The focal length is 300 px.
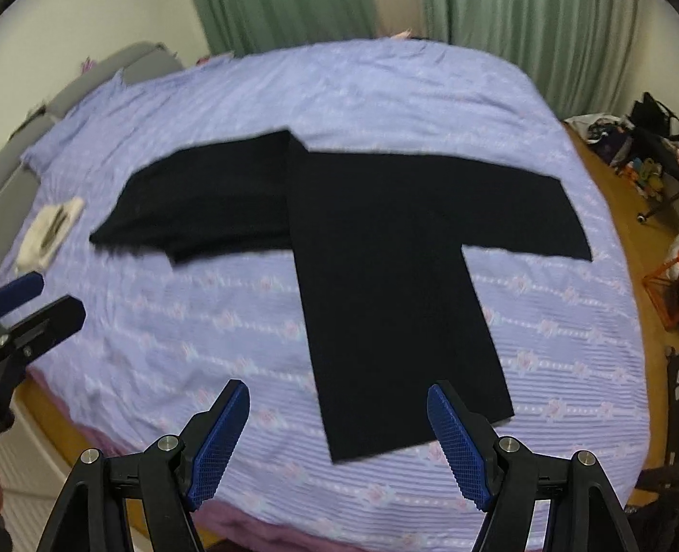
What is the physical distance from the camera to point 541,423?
228 mm

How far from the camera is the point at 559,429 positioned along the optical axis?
0.717ft

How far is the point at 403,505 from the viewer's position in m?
0.214

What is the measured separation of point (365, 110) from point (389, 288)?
1.458 feet

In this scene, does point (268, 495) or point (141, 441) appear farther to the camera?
point (141, 441)

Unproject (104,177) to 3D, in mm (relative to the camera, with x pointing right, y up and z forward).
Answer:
(-717, 324, 664)

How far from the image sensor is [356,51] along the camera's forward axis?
90.4 cm

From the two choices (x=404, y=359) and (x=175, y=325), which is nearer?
(x=404, y=359)

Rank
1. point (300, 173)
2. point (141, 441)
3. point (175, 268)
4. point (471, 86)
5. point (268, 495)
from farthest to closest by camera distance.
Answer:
point (471, 86) → point (300, 173) → point (175, 268) → point (141, 441) → point (268, 495)

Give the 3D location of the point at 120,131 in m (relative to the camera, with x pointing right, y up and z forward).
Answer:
(-0.831, 0.581, 0.809)

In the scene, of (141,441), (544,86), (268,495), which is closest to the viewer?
(268,495)

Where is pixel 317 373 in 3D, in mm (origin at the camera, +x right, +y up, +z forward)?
(-22, -97, 285)

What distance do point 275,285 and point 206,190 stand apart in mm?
247

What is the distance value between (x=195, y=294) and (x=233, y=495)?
25.7 centimetres

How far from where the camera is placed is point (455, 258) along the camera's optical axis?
0.345 metres

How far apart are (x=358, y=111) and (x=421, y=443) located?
0.609m

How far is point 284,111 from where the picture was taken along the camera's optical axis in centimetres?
60.6

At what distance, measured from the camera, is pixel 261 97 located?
0.687 meters

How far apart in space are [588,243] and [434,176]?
0.278 meters

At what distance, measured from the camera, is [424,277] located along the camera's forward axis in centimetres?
33.2

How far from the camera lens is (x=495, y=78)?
2.429ft

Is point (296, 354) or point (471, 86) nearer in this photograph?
point (296, 354)

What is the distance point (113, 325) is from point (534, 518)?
0.612m
